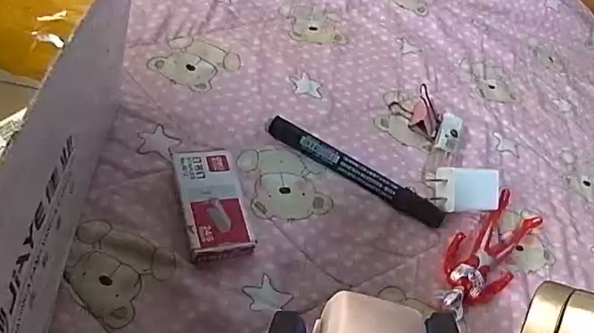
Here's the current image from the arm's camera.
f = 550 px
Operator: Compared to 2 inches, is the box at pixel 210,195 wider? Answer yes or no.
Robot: No
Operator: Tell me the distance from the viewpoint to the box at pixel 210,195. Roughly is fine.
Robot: Maybe 31 centimeters.
